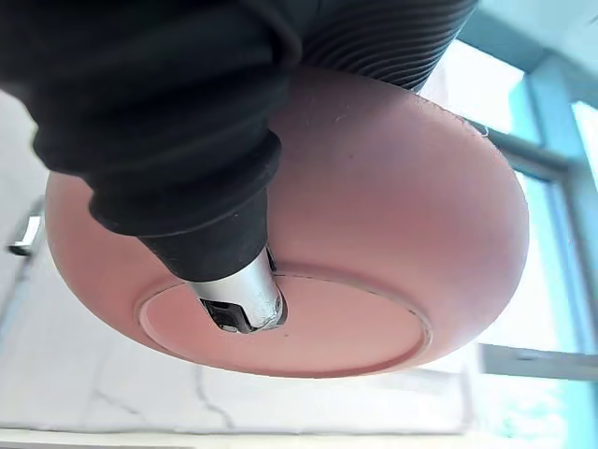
I'd like the distance from the camera to the surface at (316, 223). I need it in inches. Digits only.
=> 3
I'd like the distance from the camera to the surface at (462, 150). I need it in inches. Digits only.
=> 4
I'd like the distance from the camera to the surface at (189, 255). I need it in inches. Digits only.
=> 3
I'd like the distance from the camera to the surface at (244, 161). I need it in inches. Digits only.
=> 2
I'd like the distance from the camera to the surface at (69, 280). I need it in inches. Digits only.
=> 5
